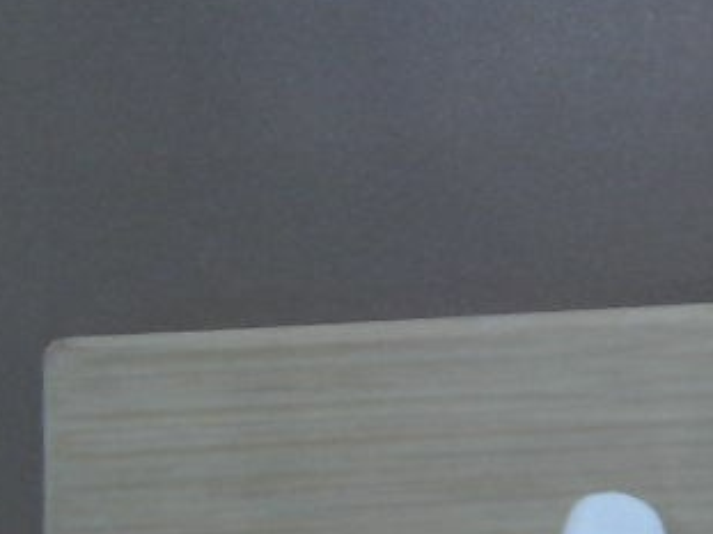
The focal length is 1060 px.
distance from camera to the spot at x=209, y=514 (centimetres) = 18
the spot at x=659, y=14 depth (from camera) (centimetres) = 20
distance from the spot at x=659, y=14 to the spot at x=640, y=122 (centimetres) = 2
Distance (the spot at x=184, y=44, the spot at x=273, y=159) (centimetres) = 3
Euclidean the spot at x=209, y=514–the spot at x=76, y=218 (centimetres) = 7
